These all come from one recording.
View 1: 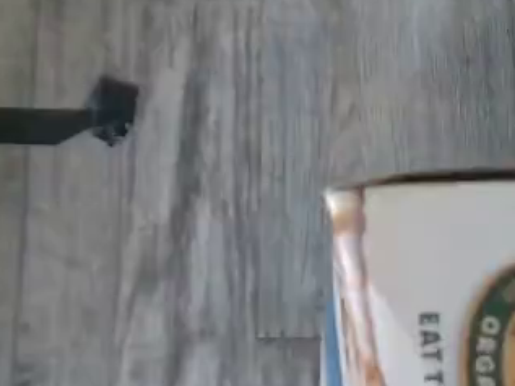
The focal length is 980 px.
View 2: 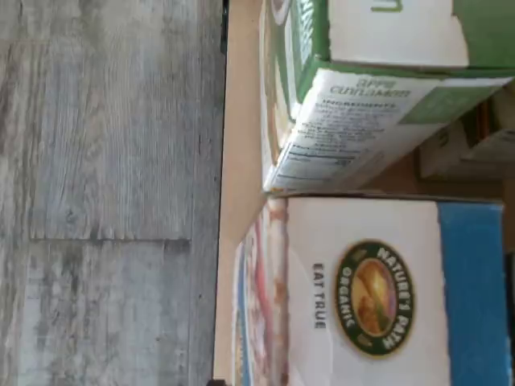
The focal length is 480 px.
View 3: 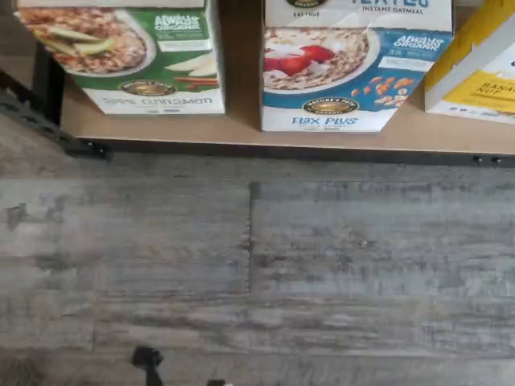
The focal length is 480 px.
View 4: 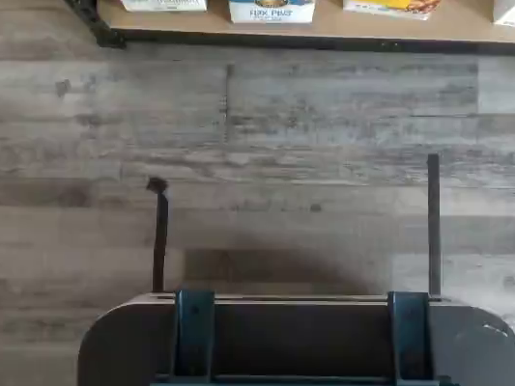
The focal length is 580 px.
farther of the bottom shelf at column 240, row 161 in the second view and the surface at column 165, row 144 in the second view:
the surface at column 165, row 144 in the second view
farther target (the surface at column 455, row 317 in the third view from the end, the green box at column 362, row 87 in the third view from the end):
the green box at column 362, row 87 in the third view from the end
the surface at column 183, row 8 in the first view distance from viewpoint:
52.3cm
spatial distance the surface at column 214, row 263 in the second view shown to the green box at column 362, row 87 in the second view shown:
28.0cm
